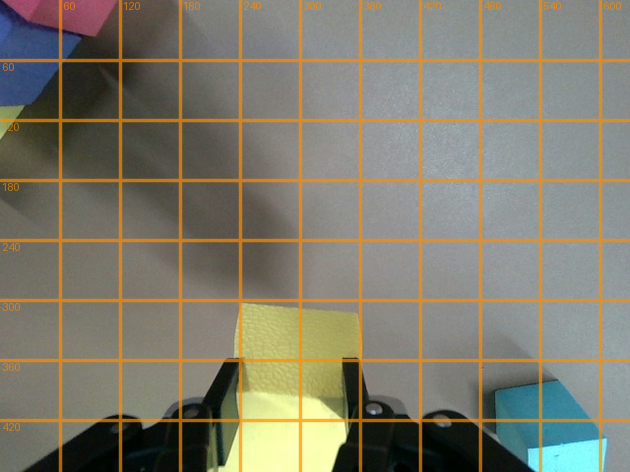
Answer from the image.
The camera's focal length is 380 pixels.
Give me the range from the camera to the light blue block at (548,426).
Looking through the camera, the light blue block at (548,426) is about 11.9 inches away.
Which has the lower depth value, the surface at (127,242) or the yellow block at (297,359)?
Comparing the surface at (127,242) with the yellow block at (297,359), the nearer to the camera is the yellow block at (297,359).
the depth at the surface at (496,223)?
The surface at (496,223) appears at a camera distance of 11.2 inches.
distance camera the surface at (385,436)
In this image, the depth of the surface at (385,436) is roughly 4.0 inches.
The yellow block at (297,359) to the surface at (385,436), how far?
The vector from the yellow block at (297,359) to the surface at (385,436) has a length of 2.5 inches.
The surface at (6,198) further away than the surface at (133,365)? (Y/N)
N
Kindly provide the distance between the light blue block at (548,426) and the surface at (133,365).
In the real scene, the light blue block at (548,426) and the surface at (133,365) are separated by 13.8 inches, point to point.
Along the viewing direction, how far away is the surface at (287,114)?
The surface at (287,114) has a depth from the camera of 10.0 inches.
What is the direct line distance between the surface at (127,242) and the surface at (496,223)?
From the surface at (127,242) to the surface at (496,223) it is 11.0 inches.
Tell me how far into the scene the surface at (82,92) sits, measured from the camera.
In this image, the depth of the surface at (82,92) is roughly 9.8 inches.
